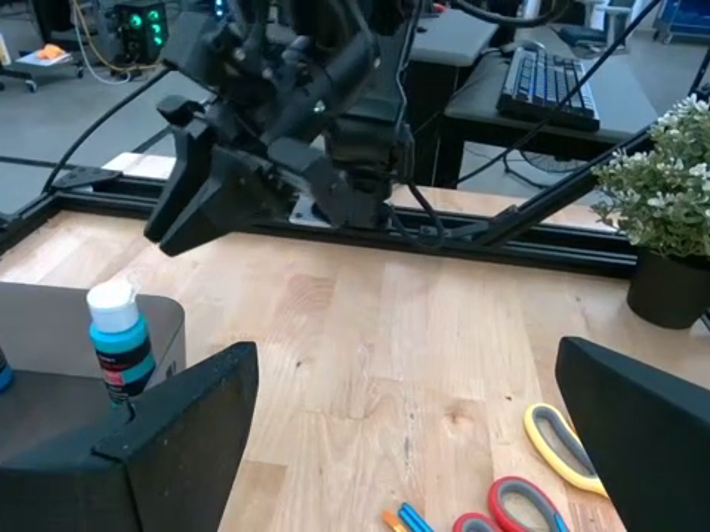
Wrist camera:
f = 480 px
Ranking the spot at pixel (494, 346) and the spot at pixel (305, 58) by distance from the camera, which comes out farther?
the spot at pixel (494, 346)
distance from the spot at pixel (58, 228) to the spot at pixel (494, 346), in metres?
0.486 m
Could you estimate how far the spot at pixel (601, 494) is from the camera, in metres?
0.308 m
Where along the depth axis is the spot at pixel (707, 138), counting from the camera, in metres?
0.359 m
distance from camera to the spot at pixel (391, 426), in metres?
0.348 m
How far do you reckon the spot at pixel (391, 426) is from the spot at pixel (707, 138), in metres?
0.324 m
